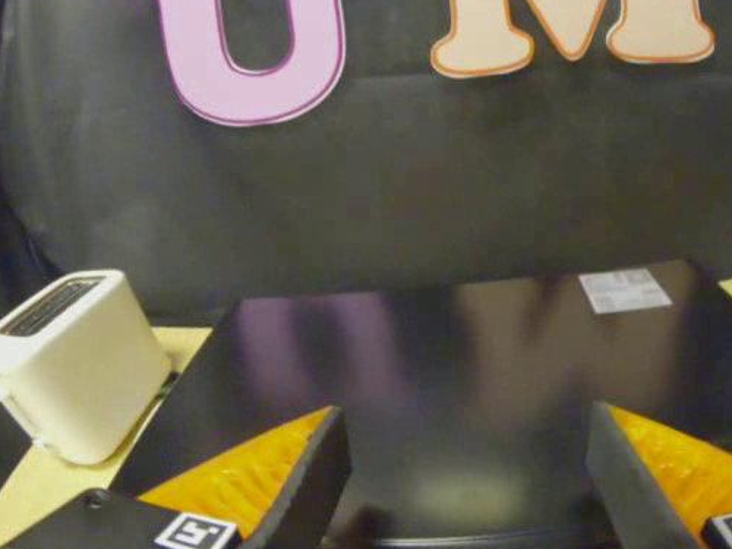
(1) Pixel (353, 527) or pixel (567, 139): which one is farther away from the camera? Reply in plain English.
Solution: In terms of distance to the camera, between pixel (353, 527) and pixel (567, 139) the larger belongs to pixel (567, 139).
(2) Need depth of pixel (135, 90) from the camera. Reply in plain English.
Solution: The estimated depth of pixel (135, 90) from the camera is 582 mm.
(3) please estimate depth for pixel (685, 179)
Reply in plain English.
Solution: Pixel (685, 179) has a depth from the camera of 509 mm.
(4) Depth to pixel (103, 18), please. Reply in plain English.
Solution: The distance from the camera to pixel (103, 18) is 537 mm.
